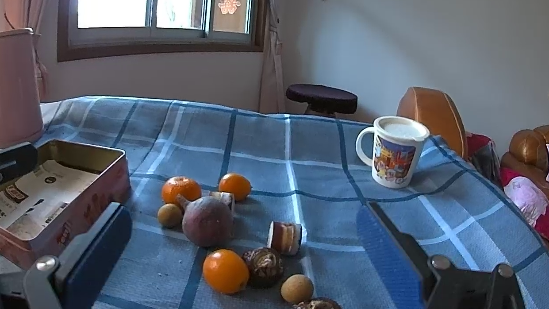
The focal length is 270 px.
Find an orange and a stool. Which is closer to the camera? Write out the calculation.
Orange: at (227, 272), depth ≈ 19.6 cm
Stool: at (325, 101), depth ≈ 209.3 cm
Compare the depths: 19.6 < 209.3
Closer: orange
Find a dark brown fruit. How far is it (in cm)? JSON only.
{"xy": [263, 262], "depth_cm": 21.5}
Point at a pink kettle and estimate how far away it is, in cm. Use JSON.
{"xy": [10, 113], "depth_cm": 38.6}
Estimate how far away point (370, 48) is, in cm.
226.1
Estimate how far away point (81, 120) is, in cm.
50.1
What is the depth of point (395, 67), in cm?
216.2
